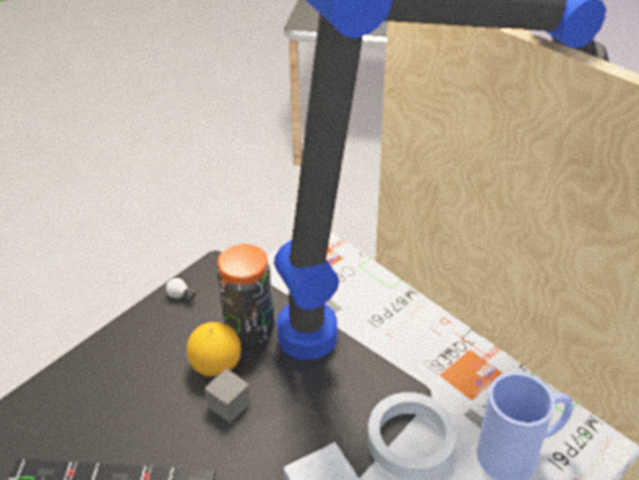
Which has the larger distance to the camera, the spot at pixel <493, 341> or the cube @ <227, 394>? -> spot at pixel <493, 341>
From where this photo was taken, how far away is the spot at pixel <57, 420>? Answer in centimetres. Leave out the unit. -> 90.2
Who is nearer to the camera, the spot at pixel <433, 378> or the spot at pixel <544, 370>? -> spot at pixel <433, 378>
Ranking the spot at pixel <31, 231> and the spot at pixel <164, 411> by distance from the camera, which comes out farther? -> spot at pixel <31, 231>
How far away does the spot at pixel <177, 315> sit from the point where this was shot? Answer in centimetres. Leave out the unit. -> 102.6
